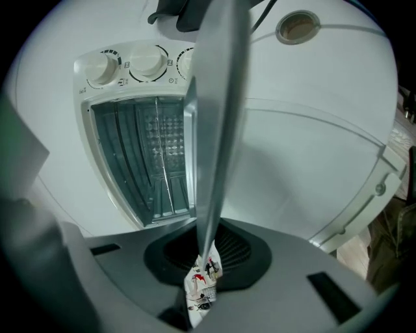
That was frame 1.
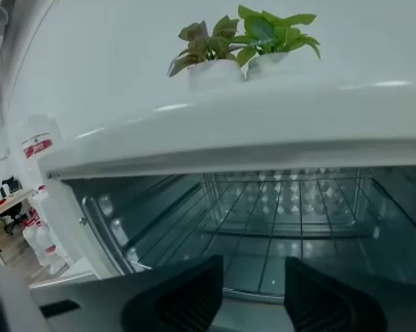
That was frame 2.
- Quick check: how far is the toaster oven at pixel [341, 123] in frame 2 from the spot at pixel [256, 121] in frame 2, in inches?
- approx 0.9 inches
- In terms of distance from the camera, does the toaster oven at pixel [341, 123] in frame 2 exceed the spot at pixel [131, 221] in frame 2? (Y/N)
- N
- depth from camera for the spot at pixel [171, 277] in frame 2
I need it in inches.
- Somewhere near 2.6 inches.
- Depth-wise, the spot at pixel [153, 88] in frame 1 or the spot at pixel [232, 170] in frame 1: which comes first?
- The spot at pixel [153, 88] in frame 1, it seems.
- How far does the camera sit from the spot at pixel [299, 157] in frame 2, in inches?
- Its depth is about 1.8 inches.
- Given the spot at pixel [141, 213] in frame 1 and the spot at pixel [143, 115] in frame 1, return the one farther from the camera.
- The spot at pixel [143, 115] in frame 1 is further away.
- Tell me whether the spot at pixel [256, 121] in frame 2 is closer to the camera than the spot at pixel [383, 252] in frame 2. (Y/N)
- Y
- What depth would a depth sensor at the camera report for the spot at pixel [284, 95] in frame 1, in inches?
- About 3.2 inches.
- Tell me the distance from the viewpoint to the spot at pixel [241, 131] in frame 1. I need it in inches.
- Looks like 6.1 inches.
